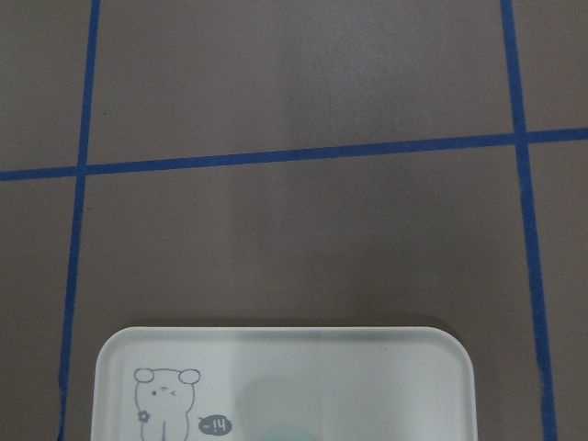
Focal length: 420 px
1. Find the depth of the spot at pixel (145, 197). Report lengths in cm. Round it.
About 40 cm.
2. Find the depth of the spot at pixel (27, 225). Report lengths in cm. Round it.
About 42 cm.
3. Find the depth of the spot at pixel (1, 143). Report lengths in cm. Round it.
About 44 cm.
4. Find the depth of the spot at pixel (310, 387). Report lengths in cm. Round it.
About 35 cm.
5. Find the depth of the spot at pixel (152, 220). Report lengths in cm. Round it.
About 40 cm.
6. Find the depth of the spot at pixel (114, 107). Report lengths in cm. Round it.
About 42 cm.
